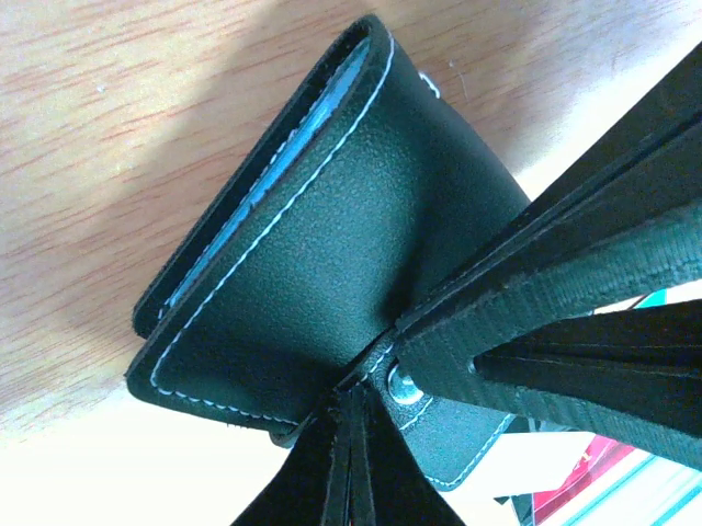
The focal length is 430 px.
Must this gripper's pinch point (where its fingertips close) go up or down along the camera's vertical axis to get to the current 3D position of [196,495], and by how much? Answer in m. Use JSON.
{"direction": "down", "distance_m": 0.028}

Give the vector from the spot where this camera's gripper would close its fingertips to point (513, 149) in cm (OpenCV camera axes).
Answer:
(4.2, -6.2, 1.4)

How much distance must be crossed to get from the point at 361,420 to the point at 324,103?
0.057m

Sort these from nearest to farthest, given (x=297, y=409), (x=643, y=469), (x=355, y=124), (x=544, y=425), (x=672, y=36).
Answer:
(x=355, y=124) < (x=297, y=409) < (x=672, y=36) < (x=544, y=425) < (x=643, y=469)

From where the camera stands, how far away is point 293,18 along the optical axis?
0.075 meters

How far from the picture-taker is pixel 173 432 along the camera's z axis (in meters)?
0.100

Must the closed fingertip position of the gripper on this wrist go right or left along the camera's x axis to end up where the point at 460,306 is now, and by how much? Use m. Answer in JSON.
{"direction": "right", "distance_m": 0.019}

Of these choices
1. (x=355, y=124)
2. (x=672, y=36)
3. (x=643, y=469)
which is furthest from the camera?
(x=643, y=469)

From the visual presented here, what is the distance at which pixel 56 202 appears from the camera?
0.071 meters

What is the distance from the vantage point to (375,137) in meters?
0.071

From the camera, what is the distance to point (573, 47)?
0.342 feet

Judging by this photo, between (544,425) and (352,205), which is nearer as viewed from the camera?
(352,205)

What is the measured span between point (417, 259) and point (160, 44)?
0.191ft

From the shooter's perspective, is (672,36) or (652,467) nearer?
(672,36)

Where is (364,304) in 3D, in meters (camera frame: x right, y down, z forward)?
(0.003, 0.009, 0.085)

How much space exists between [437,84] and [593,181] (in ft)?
0.132

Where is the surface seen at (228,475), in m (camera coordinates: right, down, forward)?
(-0.031, 0.057, 0.113)

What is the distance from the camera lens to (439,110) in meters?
0.077

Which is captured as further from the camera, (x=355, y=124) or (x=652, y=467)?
(x=652, y=467)

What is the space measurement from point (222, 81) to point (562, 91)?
85 millimetres

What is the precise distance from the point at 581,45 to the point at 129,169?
0.352 ft

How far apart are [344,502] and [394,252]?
0.043m

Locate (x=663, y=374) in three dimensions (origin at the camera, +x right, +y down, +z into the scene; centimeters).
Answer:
(5.4, 2.0, 7.3)

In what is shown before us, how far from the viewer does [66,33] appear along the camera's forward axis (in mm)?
63

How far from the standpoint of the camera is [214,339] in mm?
74

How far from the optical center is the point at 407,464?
0.062 metres

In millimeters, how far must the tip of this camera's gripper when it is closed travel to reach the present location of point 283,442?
17
